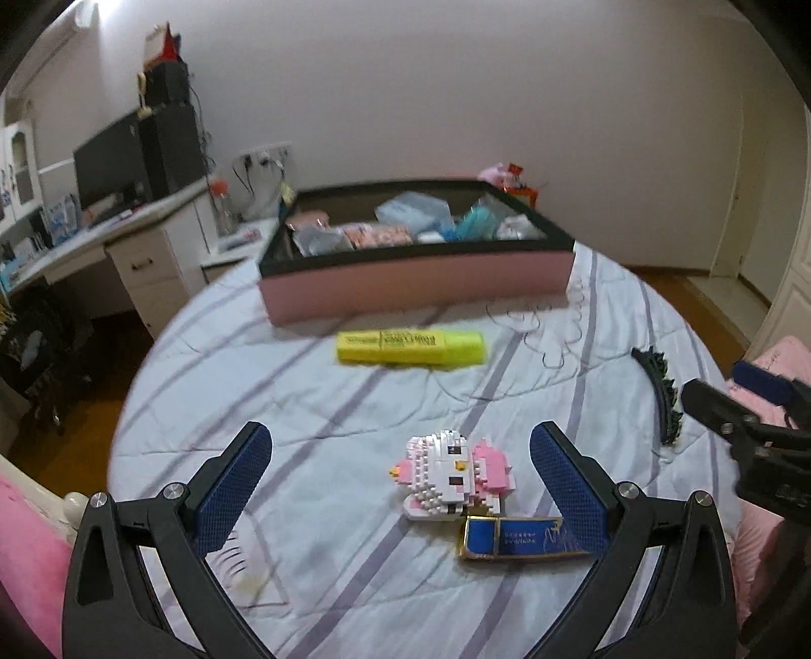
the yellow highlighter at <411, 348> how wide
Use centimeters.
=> 3
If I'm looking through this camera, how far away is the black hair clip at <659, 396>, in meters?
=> 0.16
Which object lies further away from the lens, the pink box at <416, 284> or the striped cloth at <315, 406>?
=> pink box
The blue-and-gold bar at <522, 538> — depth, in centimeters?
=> 11
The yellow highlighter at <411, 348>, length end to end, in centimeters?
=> 11
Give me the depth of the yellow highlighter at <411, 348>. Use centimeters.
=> 21
